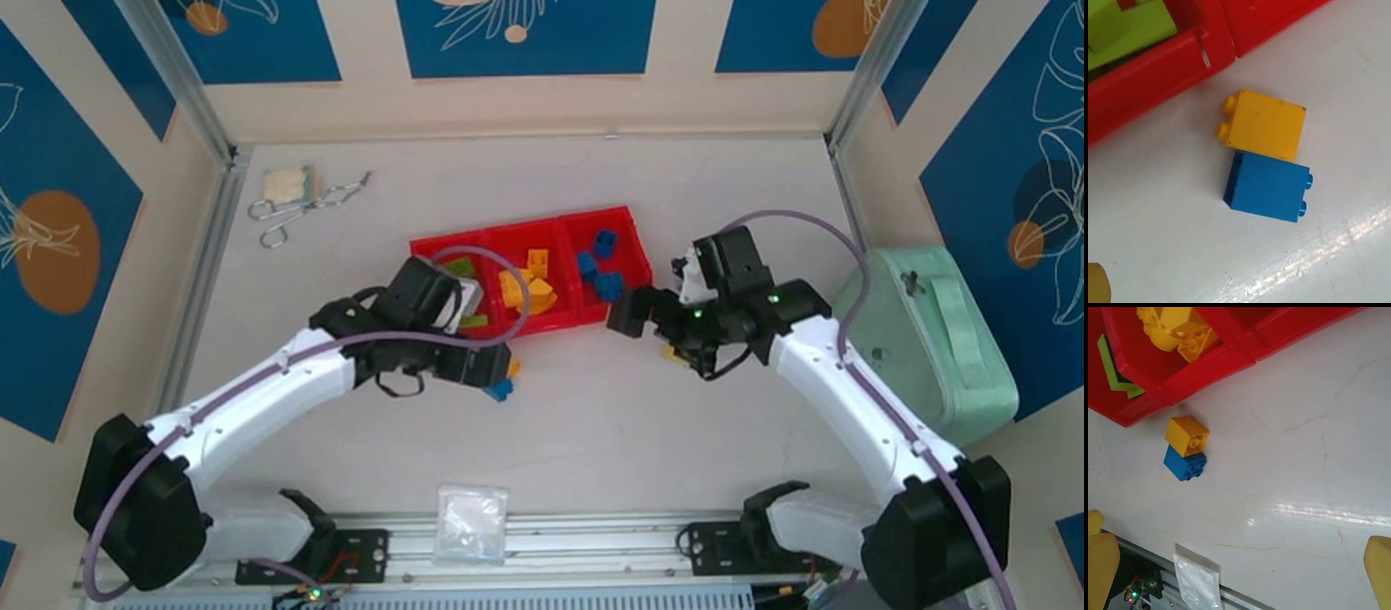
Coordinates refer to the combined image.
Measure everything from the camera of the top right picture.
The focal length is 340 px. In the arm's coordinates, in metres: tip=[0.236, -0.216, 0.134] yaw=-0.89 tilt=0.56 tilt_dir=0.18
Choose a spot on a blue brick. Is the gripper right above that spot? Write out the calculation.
Blue brick: at (1267, 188)
Where the gripper would land: (1221, 219)
Gap right in the picture ~ 0.020 m
Gap up in the picture ~ 0.020 m
Picture right, in the arm's axes = (cos(yaw), sin(yaw)) = (cos(-0.89), sin(-0.89)) = (0.629, -0.777)
Picture up, in the arm's axes = (-sin(yaw), cos(yaw)) = (0.777, 0.629)
Move = gap right * picture right + gap up * picture up = 0.020 * (0.629, -0.777) + 0.020 * (0.777, 0.629) = (0.028, -0.003) m
Goal = tip + move = (0.236, -0.216) + (0.028, -0.003) = (0.264, -0.219) m
Distance to move = sqrt(0.028**2 + (-0.003)**2) = 0.028 m
Lined up (within 0.02 m)? 0.028 >= 0.02, so no
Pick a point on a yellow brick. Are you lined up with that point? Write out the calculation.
Yellow brick: at (1263, 125)
Where the gripper would land: (1221, 219)
Gap right in the picture ~ 0.018 m
Gap up in the picture ~ 0.054 m
Picture right, in the arm's axes = (cos(yaw), sin(yaw)) = (cos(-0.89), sin(-0.89)) = (0.629, -0.777)
Picture up, in the arm's axes = (-sin(yaw), cos(yaw)) = (0.777, 0.629)
Move = gap right * picture right + gap up * picture up = 0.018 * (0.629, -0.777) + 0.054 * (0.777, 0.629) = (0.053, 0.020) m
Goal = tip + move = (0.236, -0.216) + (0.053, 0.020) = (0.289, -0.196) m
Distance to move = sqrt(0.053**2 + 0.020**2) = 0.057 m
Lined up (within 0.02 m)? 0.057 >= 0.02, so no
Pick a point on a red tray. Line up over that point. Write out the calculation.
Red tray: at (1125, 88)
Where the gripper would land: (1221, 219)
Gap right in the picture ~ -0.049 m
Gap up in the picture ~ 0.068 m
Picture right, in the arm's axes = (cos(yaw), sin(yaw)) = (cos(-0.89), sin(-0.89)) = (0.629, -0.777)
Picture up, in the arm's axes = (-sin(yaw), cos(yaw)) = (0.777, 0.629)
Move = gap right * picture right + gap up * picture up = -0.049 * (0.629, -0.777) + 0.068 * (0.777, 0.629) = (0.022, 0.081) m
Goal = tip + move = (0.236, -0.216) + (0.022, 0.081) = (0.258, -0.135) m
Distance to move = sqrt(0.022**2 + 0.081**2) = 0.084 m
Lined up already (within 0.02 m)? 0.084 >= 0.02, so no
